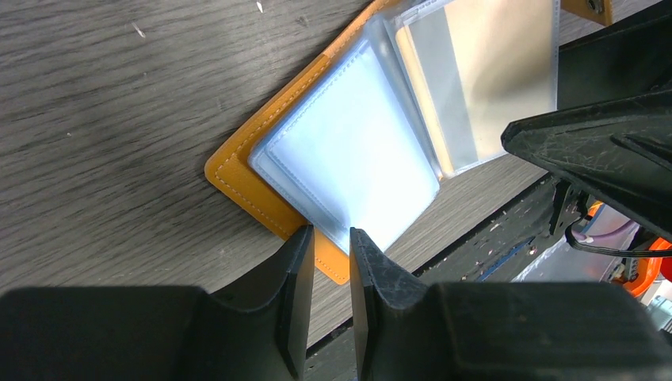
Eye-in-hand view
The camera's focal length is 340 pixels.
Prompt: What is the Euclidean distance between the surface at (503, 23) and the surface at (362, 279), in metres?
Response: 0.118 m

Prompt: From the camera, how far is the surface at (170, 21), in metres?
Response: 0.092 m

Prompt: I'd like the distance from the camera to the surface at (503, 23). Give it in metres.
Response: 0.136 m

Prompt: Work out how far the surface at (238, 33) is from the camera's viewpoint. Give it in metres.
Response: 0.103 m

Prompt: Give me the range from the camera to the surface at (158, 159). Give it in metres.
Response: 0.106 m

